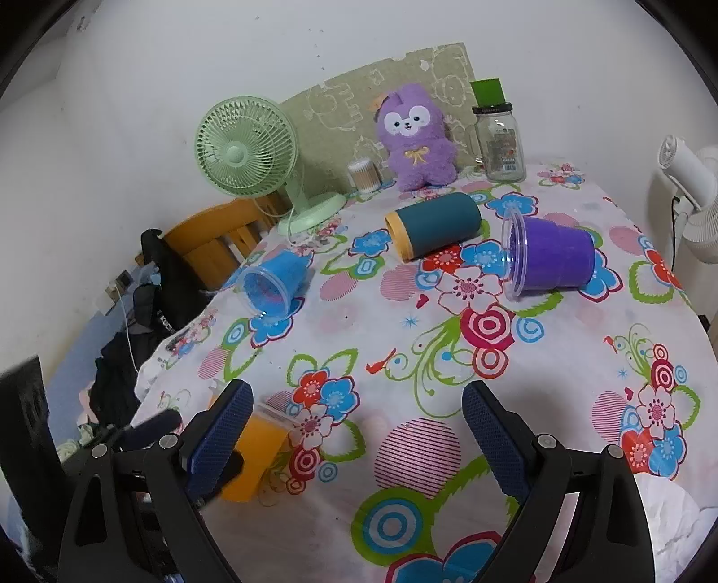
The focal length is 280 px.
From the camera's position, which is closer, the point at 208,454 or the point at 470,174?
the point at 208,454

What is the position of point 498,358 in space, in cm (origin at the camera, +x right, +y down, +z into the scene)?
(10.7, 3.9, 18.7)

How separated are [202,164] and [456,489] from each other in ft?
2.08

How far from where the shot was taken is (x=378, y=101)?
444mm

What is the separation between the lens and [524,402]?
0.15m

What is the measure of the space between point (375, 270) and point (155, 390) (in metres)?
0.39

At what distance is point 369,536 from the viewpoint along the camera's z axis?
0.418 ft

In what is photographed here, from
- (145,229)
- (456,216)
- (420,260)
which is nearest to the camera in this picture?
(456,216)

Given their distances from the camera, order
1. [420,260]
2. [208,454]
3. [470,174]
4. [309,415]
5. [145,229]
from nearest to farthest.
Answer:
[208,454] → [309,415] → [420,260] → [470,174] → [145,229]

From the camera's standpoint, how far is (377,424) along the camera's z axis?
190mm

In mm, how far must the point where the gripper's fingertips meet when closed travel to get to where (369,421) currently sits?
82

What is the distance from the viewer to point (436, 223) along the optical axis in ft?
0.95

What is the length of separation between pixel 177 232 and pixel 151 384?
1.978 feet

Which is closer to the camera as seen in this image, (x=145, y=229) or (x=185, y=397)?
(x=185, y=397)

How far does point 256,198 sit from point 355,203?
0.977ft

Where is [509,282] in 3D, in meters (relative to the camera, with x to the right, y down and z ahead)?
(0.146, -0.023, 0.236)

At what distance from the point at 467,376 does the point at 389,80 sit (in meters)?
0.57

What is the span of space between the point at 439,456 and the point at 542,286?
0.16 m

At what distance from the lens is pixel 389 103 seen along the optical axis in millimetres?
434

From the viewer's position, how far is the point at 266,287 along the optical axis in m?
0.37

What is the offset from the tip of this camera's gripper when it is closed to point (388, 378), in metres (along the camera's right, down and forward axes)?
(0.024, 0.021, 0.087)

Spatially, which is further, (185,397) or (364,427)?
(185,397)

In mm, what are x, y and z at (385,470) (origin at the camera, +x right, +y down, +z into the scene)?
(19, 109, 160)

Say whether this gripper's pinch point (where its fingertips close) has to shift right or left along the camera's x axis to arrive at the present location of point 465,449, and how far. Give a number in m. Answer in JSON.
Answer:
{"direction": "right", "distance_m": 0.068}

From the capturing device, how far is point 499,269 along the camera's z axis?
0.25m

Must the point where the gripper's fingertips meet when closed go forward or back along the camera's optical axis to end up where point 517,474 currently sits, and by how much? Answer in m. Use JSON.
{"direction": "back", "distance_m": 0.069}

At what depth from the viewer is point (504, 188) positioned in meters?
0.38
